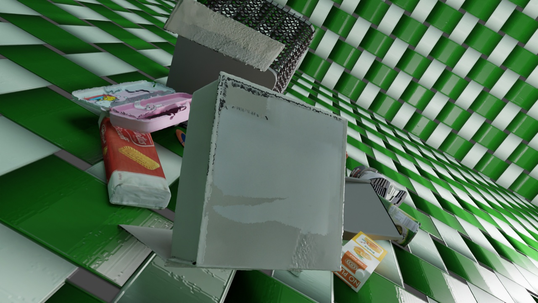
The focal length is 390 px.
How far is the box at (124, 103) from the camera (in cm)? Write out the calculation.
Edge pixels: (72, 95), (189, 114)
True size across the view ≈ 20.6 cm
Apparent size = √((189 − 72)² + (114 − 95)²) = 119 px
Depth = focal length × true size / apparent size = 390 × 20.6 / 119 = 67.5 cm
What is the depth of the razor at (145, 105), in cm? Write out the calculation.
Edge pixels: (112, 102), (187, 120)
True size across the view ≈ 15.1 cm
Apparent size = √((187 − 112)² + (120 − 102)²) = 77 px
Depth = focal length × true size / apparent size = 390 × 15.1 / 77 = 76.5 cm
